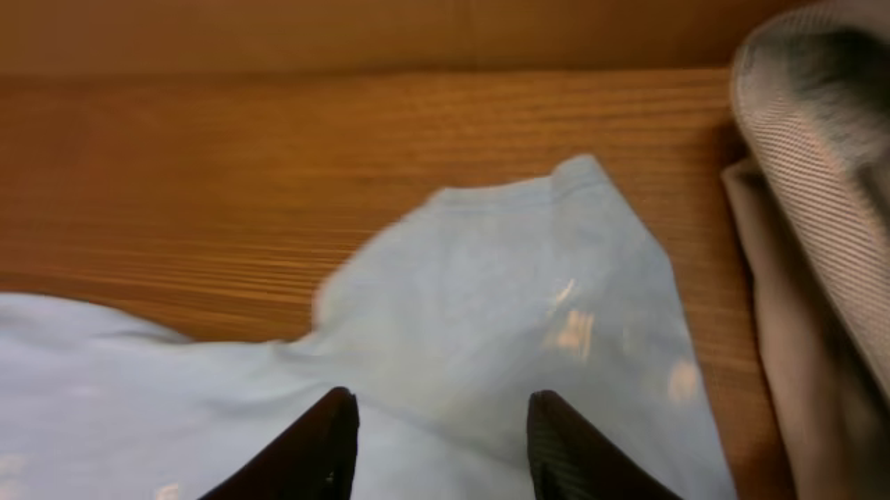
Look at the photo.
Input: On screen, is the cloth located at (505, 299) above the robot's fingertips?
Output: Yes.
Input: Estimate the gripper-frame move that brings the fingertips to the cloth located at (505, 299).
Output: The fingertips will meet the cloth located at (505, 299) after a gripper-frame move of 3.4cm right, 5.5cm down and 13.9cm forward.
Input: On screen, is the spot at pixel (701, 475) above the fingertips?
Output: No.
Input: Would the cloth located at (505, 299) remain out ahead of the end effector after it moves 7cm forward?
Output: yes
